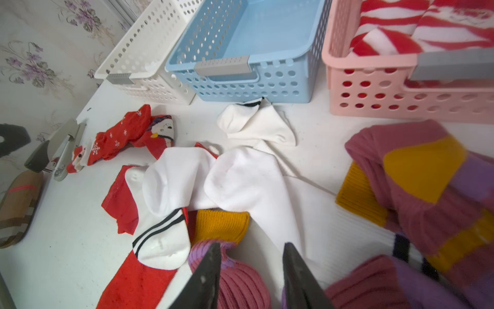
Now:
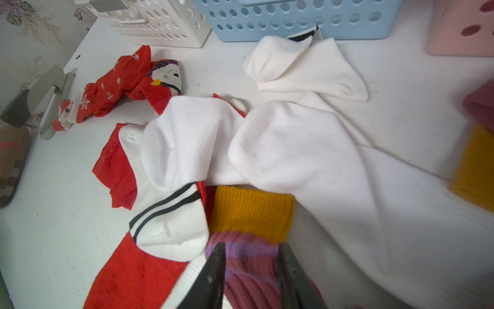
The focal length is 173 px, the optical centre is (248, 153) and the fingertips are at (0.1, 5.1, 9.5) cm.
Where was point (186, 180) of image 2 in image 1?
[174, 207]
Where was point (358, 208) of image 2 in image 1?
[284, 219]
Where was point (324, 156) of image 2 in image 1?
[264, 185]
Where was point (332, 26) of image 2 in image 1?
[273, 96]
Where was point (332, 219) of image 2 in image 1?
[270, 228]
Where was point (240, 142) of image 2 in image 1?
[211, 178]
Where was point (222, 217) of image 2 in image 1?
[201, 233]
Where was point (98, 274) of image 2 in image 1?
[105, 289]
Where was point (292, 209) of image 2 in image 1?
[247, 222]
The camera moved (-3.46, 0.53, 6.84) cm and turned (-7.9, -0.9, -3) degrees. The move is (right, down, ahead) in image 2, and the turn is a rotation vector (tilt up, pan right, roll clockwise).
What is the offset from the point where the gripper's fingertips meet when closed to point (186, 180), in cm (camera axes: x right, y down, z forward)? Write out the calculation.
Match in image 1: (174, 207)
Lens distortion: small
Without the rotation = (174, 207) rotated by (7.9, 0.9, 3) degrees = (177, 178)
Parallax in x = 177 - 186 = -9 px, too small to triangulate
Depth: about 13.3 cm
Right of the camera: about -4.7 cm
Down from the camera: about 1.9 cm
From the fingertips = (right, down, depth) - fingertips = (-4.7, 1.9, 13.3) - (0.1, 5.1, 9.5) = (-4.8, -3.2, 3.8) cm
If I closed now, would that point be between the fingertips? no
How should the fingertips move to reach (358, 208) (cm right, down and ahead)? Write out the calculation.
Match in image 1: (284, 219)
Lens distortion: small
Without the rotation = (284, 219) rotated by (7.9, 0.9, 3) degrees = (283, 195)
Parallax in x = 283 - 358 = -75 px
Pixels from centre = 283 - 248 = 35 px
Depth = (focal length * move right - pixels from centre * move ahead) / parallax = (173 * (-3.46) - 35 * 6.84) / (-75) = (-598.58 - 239.4) / (-75) = -837.98 / (-75) = 11.2 cm
Right of the camera: about 7.1 cm
Down from the camera: about 3.3 cm
From the fingertips = (right, down, depth) - fingertips = (7.1, 3.3, 11.2) - (0.1, 5.1, 9.5) = (7.0, -1.8, 1.7) cm
If I closed now, would that point be between the fingertips? no
